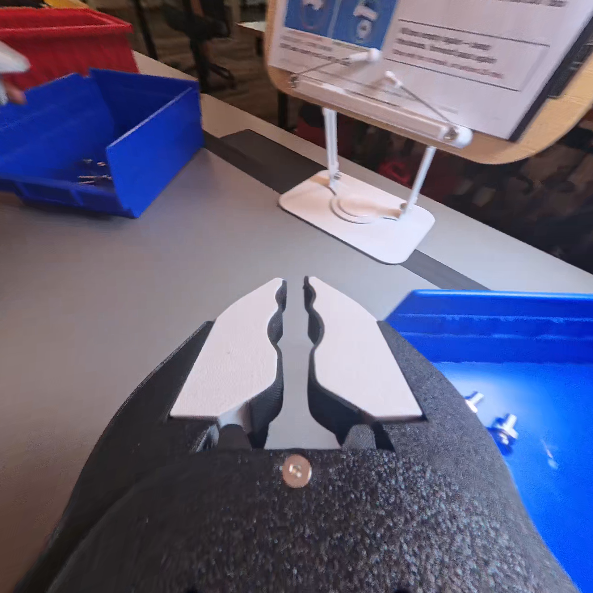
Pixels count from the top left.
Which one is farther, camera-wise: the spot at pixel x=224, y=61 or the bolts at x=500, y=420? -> The spot at pixel x=224, y=61.
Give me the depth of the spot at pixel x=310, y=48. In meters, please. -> Roughly 0.281 meters.
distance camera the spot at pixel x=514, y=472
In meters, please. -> Roughly 0.207 meters.
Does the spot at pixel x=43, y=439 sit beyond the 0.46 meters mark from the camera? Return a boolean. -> False
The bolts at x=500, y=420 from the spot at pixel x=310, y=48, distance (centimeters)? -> Roughly 43.3 centimeters.
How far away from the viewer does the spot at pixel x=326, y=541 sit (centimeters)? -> Roughly 4.1 centimeters.
